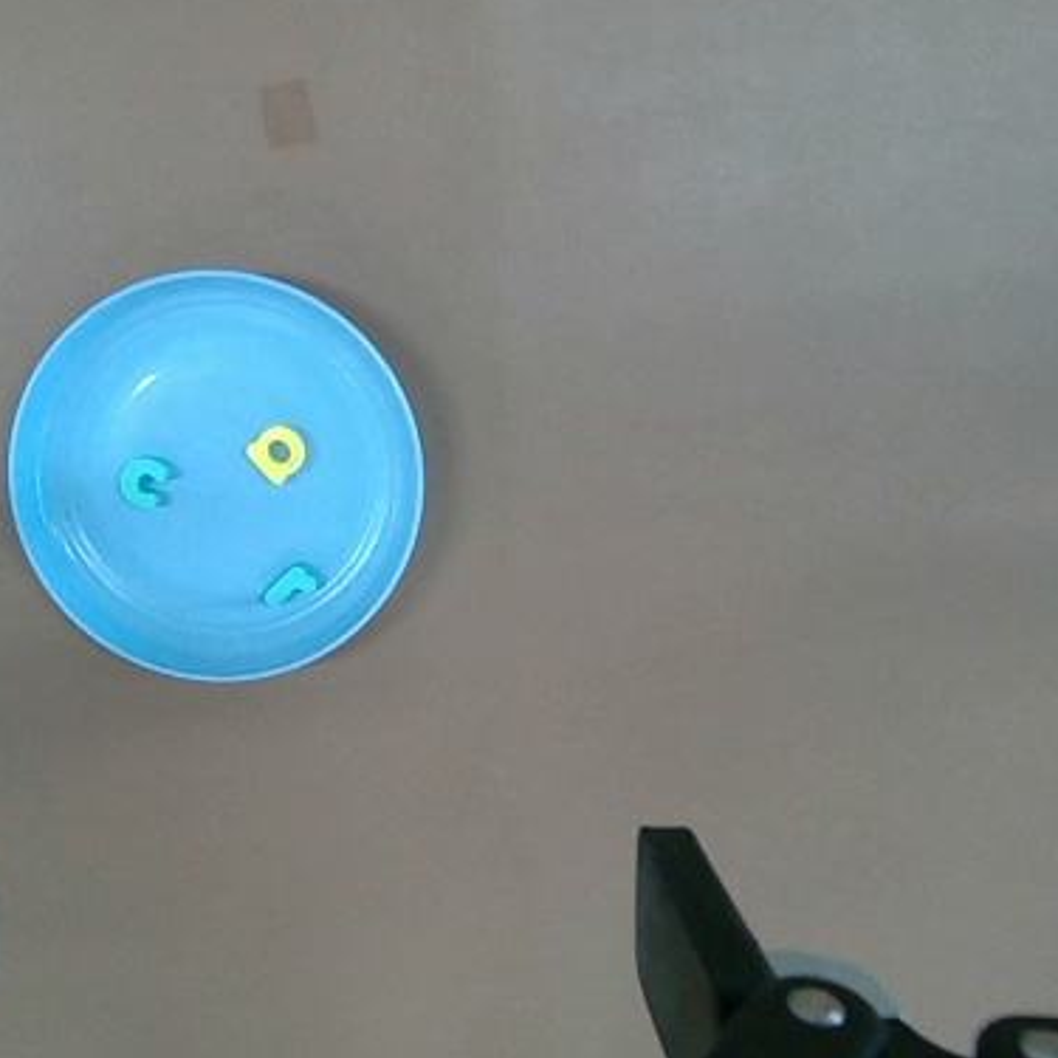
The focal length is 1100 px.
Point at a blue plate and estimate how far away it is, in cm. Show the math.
Pixel: (215, 438)
Opposite edges: (9, 475), (421, 475)
Size in the image = 421 − 9 = 412 px
Actual size ≈ 19.6 cm
Depth = focal length × actual size / size in the image = 1100 × 19.6 / 412 = 52.3 cm
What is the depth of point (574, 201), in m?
0.52
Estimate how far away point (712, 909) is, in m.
0.12
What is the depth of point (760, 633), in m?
0.55
